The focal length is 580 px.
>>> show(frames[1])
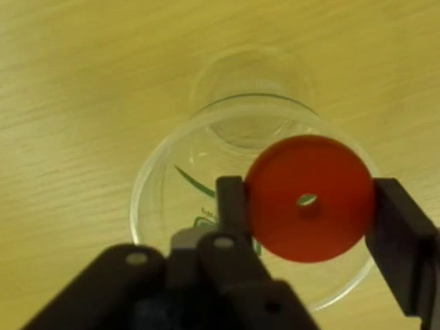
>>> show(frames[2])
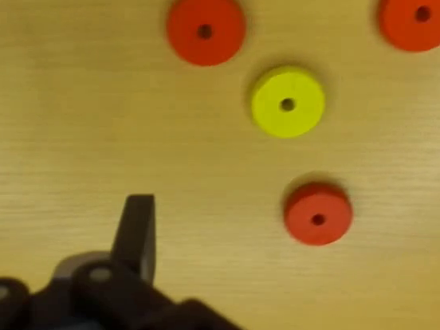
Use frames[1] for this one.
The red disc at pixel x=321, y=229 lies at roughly 6.5 in from the camera.
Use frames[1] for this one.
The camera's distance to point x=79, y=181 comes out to 13.3 in.
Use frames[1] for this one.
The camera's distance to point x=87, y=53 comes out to 11.8 in.
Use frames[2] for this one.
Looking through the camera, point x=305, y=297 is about 14.5 in away.
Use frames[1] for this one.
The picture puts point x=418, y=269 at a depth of 5.4 in.
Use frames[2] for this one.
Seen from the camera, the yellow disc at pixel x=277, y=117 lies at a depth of 11.6 in.
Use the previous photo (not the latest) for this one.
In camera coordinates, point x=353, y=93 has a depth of 12.0 in.
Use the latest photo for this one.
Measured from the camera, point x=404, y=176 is 12.7 in away.
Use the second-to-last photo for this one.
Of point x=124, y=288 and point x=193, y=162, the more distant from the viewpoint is point x=193, y=162.
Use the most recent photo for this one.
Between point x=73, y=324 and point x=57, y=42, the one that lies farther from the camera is point x=57, y=42.
